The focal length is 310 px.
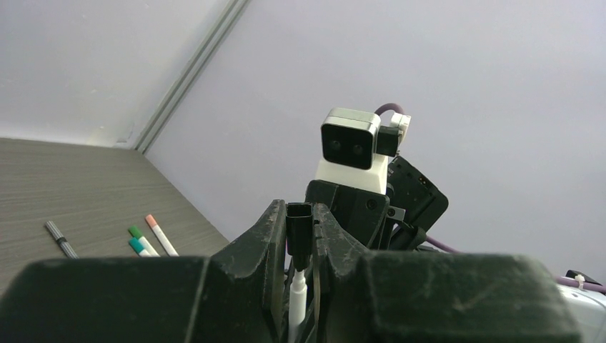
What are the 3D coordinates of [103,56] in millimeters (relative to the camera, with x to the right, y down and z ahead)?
(-396, -232, 607)

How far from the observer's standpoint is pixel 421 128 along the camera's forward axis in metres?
0.664

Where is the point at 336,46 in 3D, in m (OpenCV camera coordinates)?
(0.079, -0.296, 0.715)

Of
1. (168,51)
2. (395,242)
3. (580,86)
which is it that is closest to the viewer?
(395,242)

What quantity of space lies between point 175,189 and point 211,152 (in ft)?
0.426

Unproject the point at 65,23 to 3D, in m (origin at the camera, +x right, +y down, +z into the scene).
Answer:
(-0.402, -0.255, 0.517)

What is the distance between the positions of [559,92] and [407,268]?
0.764m

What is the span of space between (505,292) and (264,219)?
0.096m

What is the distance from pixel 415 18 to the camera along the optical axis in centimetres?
67.0

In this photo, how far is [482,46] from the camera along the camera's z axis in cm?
63.3

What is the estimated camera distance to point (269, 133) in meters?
0.755

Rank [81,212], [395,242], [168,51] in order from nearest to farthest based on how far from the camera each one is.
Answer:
[395,242], [81,212], [168,51]

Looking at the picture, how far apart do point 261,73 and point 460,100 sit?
18.12 inches

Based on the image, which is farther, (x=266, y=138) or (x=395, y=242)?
(x=266, y=138)

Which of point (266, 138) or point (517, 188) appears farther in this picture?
point (266, 138)

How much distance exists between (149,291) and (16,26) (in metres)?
0.656

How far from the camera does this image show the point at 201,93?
80.7 cm

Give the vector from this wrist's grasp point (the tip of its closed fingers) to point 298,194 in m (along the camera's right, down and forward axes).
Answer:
(-0.008, 0.031, 0.583)

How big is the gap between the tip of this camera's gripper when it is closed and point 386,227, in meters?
0.110

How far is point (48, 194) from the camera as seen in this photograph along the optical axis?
49.3cm

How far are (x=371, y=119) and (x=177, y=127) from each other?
712 millimetres

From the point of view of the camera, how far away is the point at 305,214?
14.5cm

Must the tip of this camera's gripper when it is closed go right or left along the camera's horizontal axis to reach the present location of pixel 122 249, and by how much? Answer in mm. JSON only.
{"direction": "left", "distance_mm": 293}

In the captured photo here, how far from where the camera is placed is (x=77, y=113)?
64.3cm

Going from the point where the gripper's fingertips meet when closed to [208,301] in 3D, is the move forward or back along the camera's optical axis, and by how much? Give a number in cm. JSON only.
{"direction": "back", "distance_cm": 11.1}

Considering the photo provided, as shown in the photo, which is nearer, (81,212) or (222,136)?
(81,212)

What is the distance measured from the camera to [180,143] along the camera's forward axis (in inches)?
32.33
